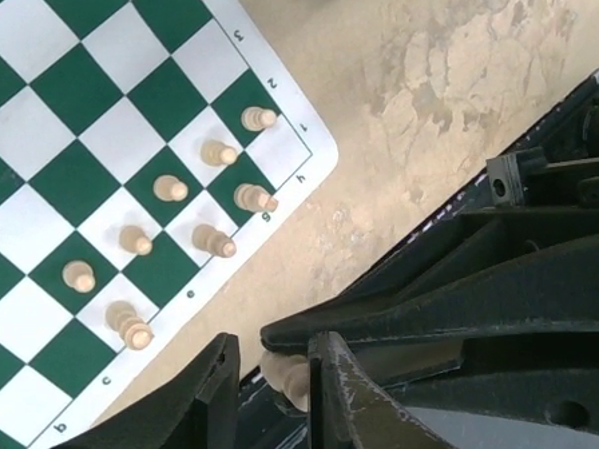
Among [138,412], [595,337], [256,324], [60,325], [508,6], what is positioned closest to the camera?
[138,412]

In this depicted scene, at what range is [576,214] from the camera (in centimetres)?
14.1

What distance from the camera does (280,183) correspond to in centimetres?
39.9

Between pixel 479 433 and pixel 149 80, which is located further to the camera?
pixel 479 433

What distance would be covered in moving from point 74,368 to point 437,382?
266 millimetres

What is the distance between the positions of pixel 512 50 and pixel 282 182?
25.0 centimetres

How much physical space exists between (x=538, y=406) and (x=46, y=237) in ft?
0.92

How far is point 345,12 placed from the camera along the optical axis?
1.336 ft

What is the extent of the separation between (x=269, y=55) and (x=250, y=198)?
9.7cm

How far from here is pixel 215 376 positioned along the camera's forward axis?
107 millimetres

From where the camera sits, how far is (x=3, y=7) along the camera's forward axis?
0.990 feet

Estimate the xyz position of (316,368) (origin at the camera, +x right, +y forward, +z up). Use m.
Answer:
(0.004, 0.129, -0.033)

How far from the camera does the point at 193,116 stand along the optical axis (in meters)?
0.36

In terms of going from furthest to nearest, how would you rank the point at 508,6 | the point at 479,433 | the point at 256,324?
the point at 479,433
the point at 508,6
the point at 256,324

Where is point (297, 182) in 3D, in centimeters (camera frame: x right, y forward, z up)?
(-0.1, 40.5, 2.9)

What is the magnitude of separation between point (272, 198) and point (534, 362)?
24.0 centimetres

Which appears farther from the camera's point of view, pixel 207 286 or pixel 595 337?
pixel 207 286

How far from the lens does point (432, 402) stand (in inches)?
5.96

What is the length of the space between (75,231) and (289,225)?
0.470ft

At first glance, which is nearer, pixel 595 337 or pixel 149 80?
pixel 595 337

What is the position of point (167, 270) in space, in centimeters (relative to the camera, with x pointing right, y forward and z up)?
(-8.4, 36.7, -3.0)

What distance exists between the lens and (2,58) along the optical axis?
304 mm

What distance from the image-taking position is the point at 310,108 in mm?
403
